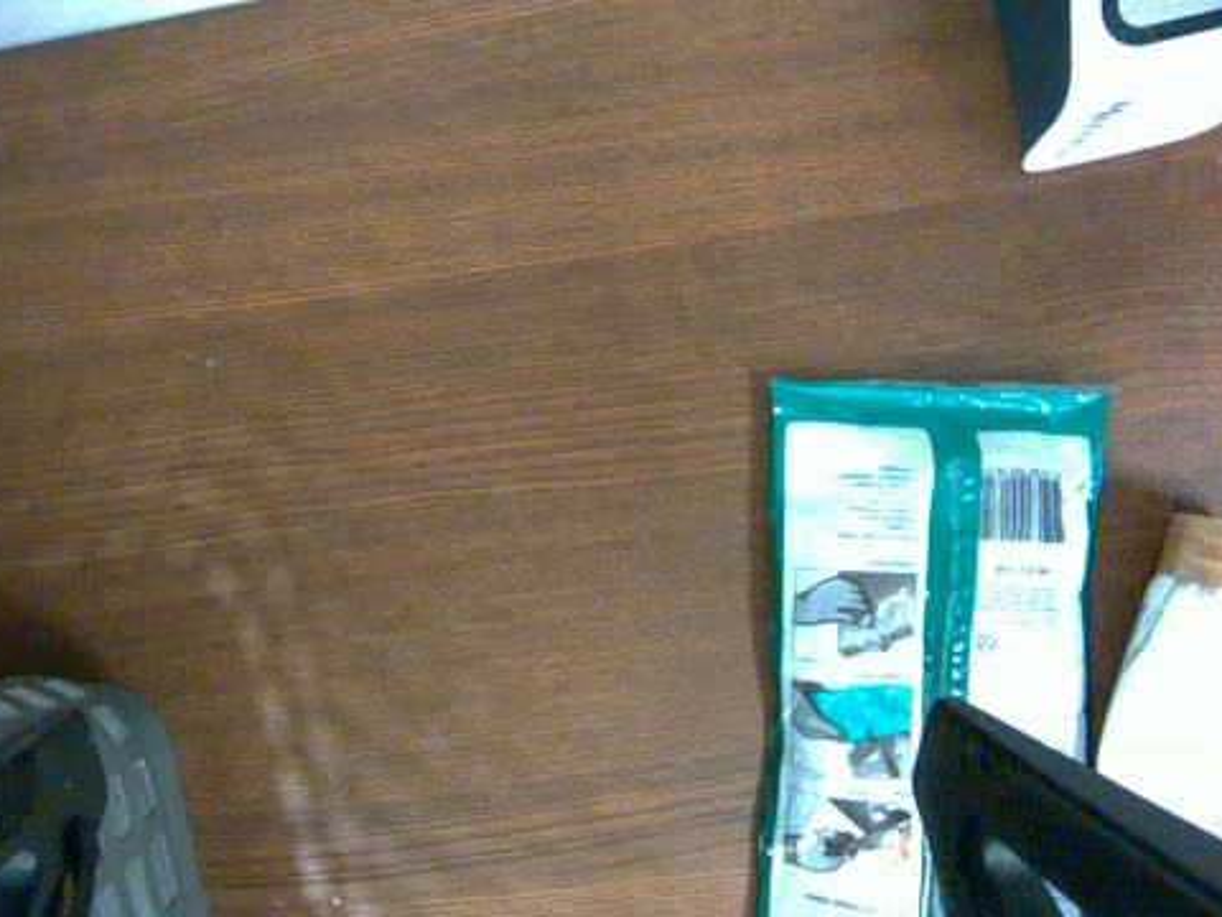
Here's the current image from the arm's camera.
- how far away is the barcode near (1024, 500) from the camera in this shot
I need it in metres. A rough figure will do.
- 0.34 metres
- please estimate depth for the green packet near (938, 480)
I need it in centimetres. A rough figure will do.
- 35 centimetres
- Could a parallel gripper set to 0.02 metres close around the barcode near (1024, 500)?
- No
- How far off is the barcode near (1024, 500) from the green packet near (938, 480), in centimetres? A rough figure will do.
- 4 centimetres
